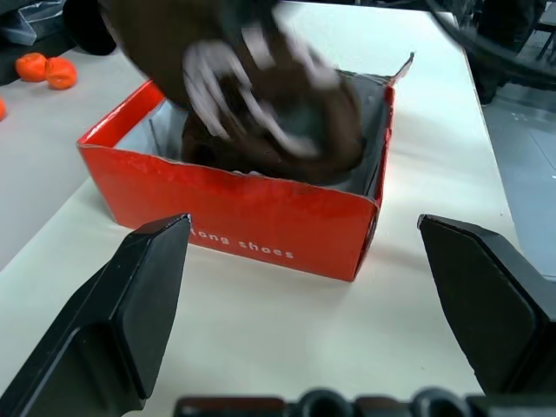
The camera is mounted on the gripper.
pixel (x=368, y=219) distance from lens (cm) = 19
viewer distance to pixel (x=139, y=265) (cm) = 7
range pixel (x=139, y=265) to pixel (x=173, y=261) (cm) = 2
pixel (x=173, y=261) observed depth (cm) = 9
